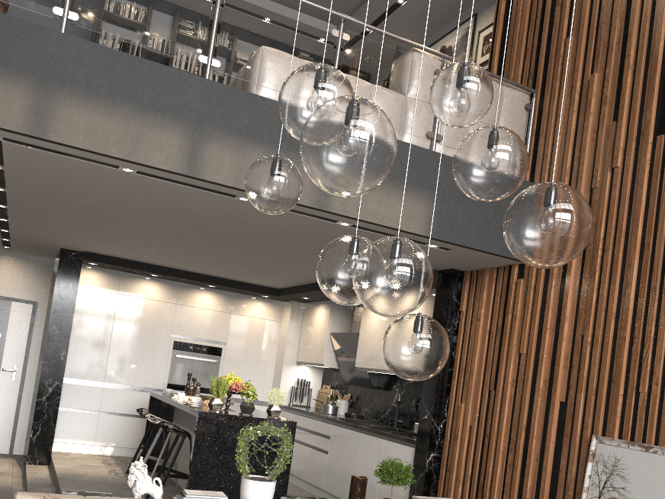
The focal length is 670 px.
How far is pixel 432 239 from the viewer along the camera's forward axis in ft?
15.7

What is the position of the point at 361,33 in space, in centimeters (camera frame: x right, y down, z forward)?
(34, -258, 851)

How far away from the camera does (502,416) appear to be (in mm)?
4906

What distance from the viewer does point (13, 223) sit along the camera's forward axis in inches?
258

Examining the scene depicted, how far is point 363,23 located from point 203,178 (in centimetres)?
162

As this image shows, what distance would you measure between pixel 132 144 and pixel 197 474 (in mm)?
2860

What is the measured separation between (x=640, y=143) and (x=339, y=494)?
4344mm

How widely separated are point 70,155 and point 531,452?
3560 mm

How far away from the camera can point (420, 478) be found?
5444 millimetres

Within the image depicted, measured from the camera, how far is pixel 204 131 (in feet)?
13.5

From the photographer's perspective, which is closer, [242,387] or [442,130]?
[442,130]

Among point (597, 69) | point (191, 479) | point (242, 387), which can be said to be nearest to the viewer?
point (597, 69)

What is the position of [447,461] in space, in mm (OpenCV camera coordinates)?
(961, 1764, 5405)

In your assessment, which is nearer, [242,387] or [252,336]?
[242,387]

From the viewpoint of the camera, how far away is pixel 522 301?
16.5ft

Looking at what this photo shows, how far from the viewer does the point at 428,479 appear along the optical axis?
541 cm

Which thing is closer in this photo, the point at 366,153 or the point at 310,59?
the point at 366,153

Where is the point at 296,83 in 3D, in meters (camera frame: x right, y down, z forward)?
(-0.10, -0.44, 1.88)

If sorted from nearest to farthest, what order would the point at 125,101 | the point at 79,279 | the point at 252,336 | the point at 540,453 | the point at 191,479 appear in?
the point at 125,101 → the point at 540,453 → the point at 191,479 → the point at 79,279 → the point at 252,336

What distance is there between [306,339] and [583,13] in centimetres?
507

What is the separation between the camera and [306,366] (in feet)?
29.4

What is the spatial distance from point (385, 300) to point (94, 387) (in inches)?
278

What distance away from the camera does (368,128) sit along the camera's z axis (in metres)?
1.57
